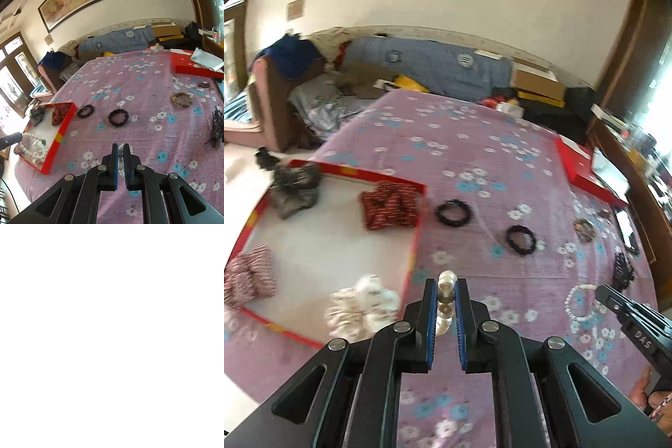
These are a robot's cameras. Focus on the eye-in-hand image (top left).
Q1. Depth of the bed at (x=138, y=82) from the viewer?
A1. 37.0 centimeters

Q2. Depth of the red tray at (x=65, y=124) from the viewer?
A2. 32.4 centimeters

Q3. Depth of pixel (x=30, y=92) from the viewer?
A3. 277.4 centimeters

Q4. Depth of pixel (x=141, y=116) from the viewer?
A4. 26.8 centimeters

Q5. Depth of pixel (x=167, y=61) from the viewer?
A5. 42.5 centimeters

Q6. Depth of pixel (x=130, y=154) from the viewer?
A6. 9.5 centimeters

